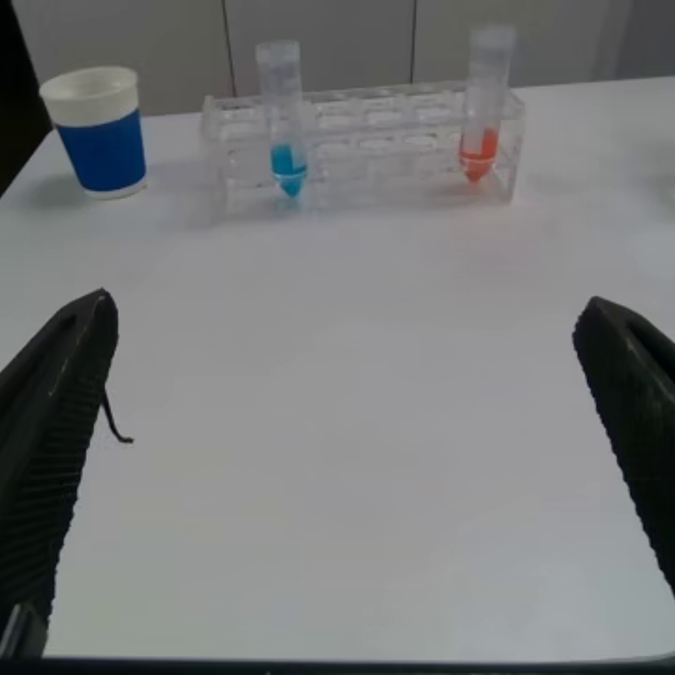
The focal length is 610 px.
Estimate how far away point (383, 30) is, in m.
1.273
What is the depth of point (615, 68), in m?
1.062
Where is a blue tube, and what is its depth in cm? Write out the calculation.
Pixel: (284, 128)
Endpoints: (276, 41), (291, 200)
Span in the image = √((291 − 276)² + (200 − 41)²) = 160 px
Real span ≈ 11.4 cm
Distance from the camera = focal length × real span ÷ span in the image = 610 × 11.4 ÷ 160 = 43.5 cm
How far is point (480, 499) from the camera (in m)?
0.278
